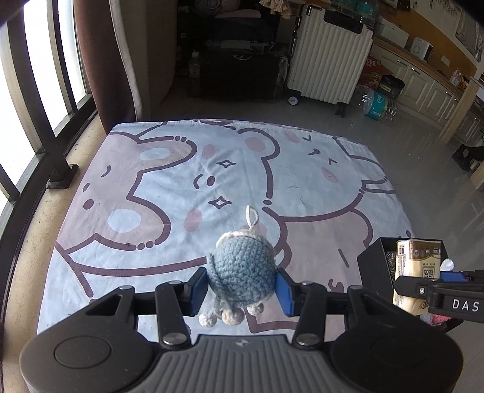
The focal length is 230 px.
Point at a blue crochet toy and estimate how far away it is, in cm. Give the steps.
Location: (241, 265)
Endpoints: (207, 263), (275, 272)
Span in pixels = sqrt((275 - 207)**2 + (272 - 263)**2) = 69 px
Actual span ~ 4.3 cm
Distance from the camera = focal length * actual span / span in pixels = 230 * 4.3 / 69 = 14.3 cm
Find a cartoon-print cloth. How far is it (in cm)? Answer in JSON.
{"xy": [157, 197], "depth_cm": 37.2}
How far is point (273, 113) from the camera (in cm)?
91.9
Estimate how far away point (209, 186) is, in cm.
39.7
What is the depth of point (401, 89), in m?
1.043
